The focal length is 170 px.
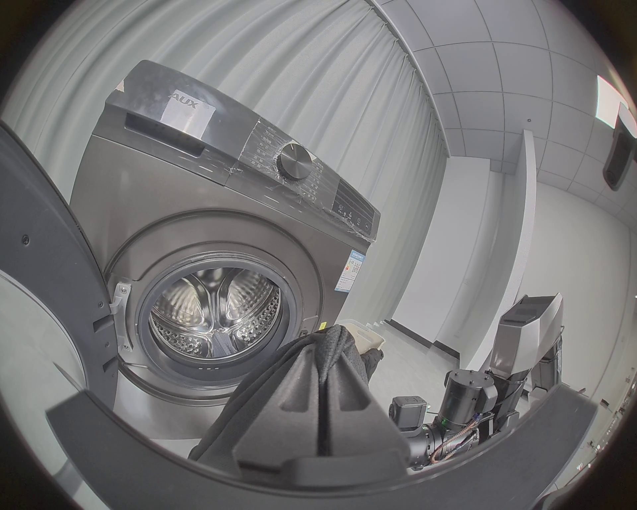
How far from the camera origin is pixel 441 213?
2.168 m

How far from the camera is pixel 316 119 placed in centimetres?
77.9

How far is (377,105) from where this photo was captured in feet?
3.368

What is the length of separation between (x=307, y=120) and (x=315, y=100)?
15.5 cm

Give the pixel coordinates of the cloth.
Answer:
(334, 345)

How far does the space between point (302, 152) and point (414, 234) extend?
2.106 meters

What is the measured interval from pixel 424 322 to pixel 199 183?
266.6 centimetres

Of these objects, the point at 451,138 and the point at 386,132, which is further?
the point at 451,138

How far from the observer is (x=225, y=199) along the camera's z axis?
223 millimetres

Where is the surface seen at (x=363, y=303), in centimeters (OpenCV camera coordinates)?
(46.8, 50.0, 170.2)

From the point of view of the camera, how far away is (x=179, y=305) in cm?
45.6

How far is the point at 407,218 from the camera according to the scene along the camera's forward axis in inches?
68.22

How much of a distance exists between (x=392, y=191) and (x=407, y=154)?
46.0cm

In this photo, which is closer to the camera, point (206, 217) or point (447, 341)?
point (206, 217)

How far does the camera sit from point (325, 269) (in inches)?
15.32

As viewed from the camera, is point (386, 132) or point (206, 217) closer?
point (206, 217)

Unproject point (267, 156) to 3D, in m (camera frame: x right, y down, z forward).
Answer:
(-0.076, -0.147, 0.232)

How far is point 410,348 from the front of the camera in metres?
1.775
